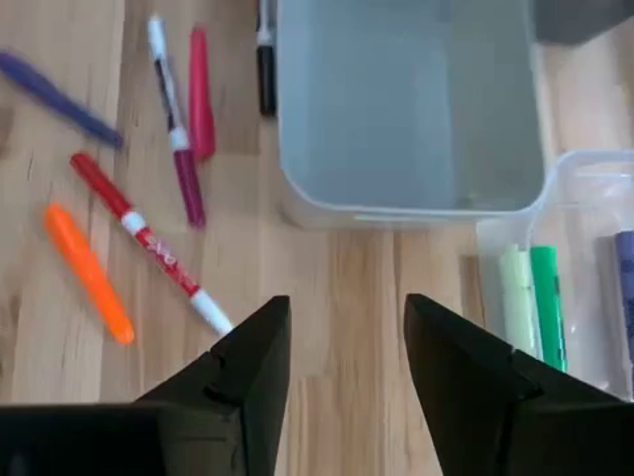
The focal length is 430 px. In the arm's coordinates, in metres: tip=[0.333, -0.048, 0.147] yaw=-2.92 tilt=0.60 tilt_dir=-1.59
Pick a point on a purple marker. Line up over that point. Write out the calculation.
Purple marker: at (630, 239)
Where the gripper would land: (289, 326)
Offset right in the image: about 0.238 m
Offset up in the image: about 0.060 m
Image right, in the arm's axes = (cos(yaw), sin(yaw)) = (cos(-2.92), sin(-2.92)) = (-0.976, -0.220)
Image up, in the arm's axes = (-sin(yaw), cos(yaw)) = (0.220, -0.976)
Move = offset right * image right + offset up * image up = 0.238 * (-0.976, -0.220) + 0.060 * (0.220, -0.976) = (-0.219, -0.111) m
New position = tip + move = (0.333, -0.048) + (-0.219, -0.111) = (0.114, -0.159) m
Length of the move = sqrt((-0.219)^2 + (-0.111)^2) = 0.246 m
Lined up already (within 0.02 m)? 0.246 >= 0.02, so no
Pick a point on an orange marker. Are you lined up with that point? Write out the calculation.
Orange marker: at (68, 237)
Where the gripper would land: (289, 326)
Offset right in the image: about -0.125 m
Offset up in the image: about 0.048 m
Image right, in the arm's axes = (cos(yaw), sin(yaw)) = (cos(-2.92), sin(-2.92)) = (-0.976, -0.220)
Image up, in the arm's axes = (-sin(yaw), cos(yaw)) = (0.220, -0.976)
Move = offset right * image right + offset up * image up = -0.125 * (-0.976, -0.220) + 0.048 * (0.220, -0.976) = (0.133, -0.019) m
New position = tip + move = (0.333, -0.048) + (0.133, -0.019) = (0.466, -0.067) m
Length of the move = sqrt(0.133^2 + (-0.019)^2) = 0.134 m
Lined up (within 0.02 m)? 0.134 >= 0.02, so no
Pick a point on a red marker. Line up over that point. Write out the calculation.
Red marker: at (87, 169)
Where the gripper would land: (289, 326)
Offset right in the image: about -0.118 m
Offset up in the image: about 0.086 m
Image right, in the arm's axes = (cos(yaw), sin(yaw)) = (cos(-2.92), sin(-2.92)) = (-0.976, -0.220)
Image up, in the arm's axes = (-sin(yaw), cos(yaw)) = (0.220, -0.976)
Move = offset right * image right + offset up * image up = -0.118 * (-0.976, -0.220) + 0.086 * (0.220, -0.976) = (0.134, -0.058) m
New position = tip + move = (0.333, -0.048) + (0.134, -0.058) = (0.467, -0.106) m
Length of the move = sqrt(0.134^2 + (-0.058)^2) = 0.146 m
Lined up already (within 0.02 m)? 0.146 >= 0.02, so no
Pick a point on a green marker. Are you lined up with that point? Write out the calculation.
Green marker: at (543, 253)
Where the gripper would land: (289, 326)
Offset right in the image: about 0.163 m
Offset up in the image: about 0.047 m
Image right, in the arm's axes = (cos(yaw), sin(yaw)) = (cos(-2.92), sin(-2.92)) = (-0.976, -0.220)
Image up, in the arm's axes = (-sin(yaw), cos(yaw)) = (0.220, -0.976)
Move = offset right * image right + offset up * image up = 0.163 * (-0.976, -0.220) + 0.047 * (0.220, -0.976) = (-0.149, -0.082) m
New position = tip + move = (0.333, -0.048) + (-0.149, -0.082) = (0.184, -0.130) m
Length of the move = sqrt((-0.149)^2 + (-0.082)^2) = 0.170 m
Lined up (within 0.02 m)? 0.170 >= 0.02, so no
